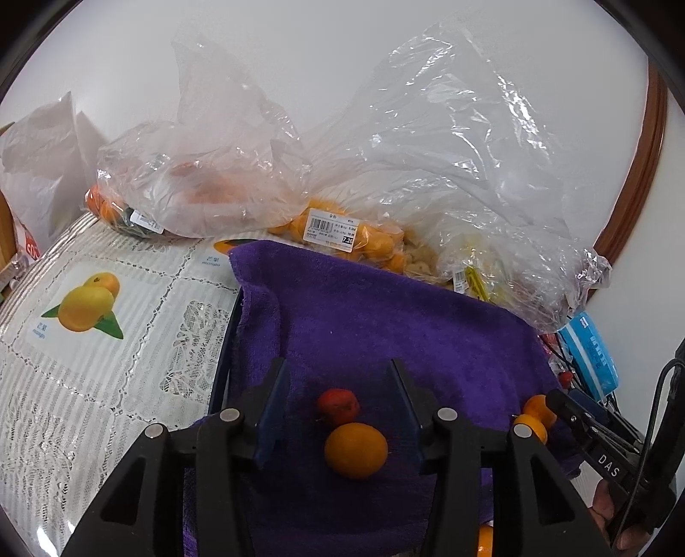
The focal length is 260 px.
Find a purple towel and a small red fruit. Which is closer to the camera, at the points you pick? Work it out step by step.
Purple towel: at (385, 326), depth ≈ 23.1 cm
Small red fruit: at (338, 404), depth ≈ 13.7 cm
Comparison: 13.7 < 23.1
Closer: small red fruit
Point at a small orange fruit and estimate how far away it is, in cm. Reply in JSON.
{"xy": [355, 450], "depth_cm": 11.5}
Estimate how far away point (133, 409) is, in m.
0.108
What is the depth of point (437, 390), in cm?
19.6
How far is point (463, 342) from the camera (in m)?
0.256
